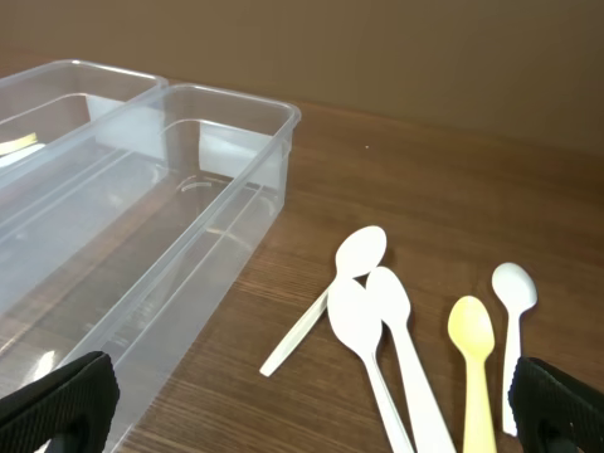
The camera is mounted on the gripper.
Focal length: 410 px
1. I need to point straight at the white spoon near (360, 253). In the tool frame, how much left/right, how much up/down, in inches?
Right 1.5 in; down 3.7 in
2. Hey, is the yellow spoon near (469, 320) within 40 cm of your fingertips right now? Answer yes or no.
Yes
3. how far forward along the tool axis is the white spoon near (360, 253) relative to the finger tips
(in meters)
About 0.234 m
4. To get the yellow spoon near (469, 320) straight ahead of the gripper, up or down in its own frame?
Down
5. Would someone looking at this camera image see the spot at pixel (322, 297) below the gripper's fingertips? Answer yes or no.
No
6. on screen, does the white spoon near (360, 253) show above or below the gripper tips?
Above
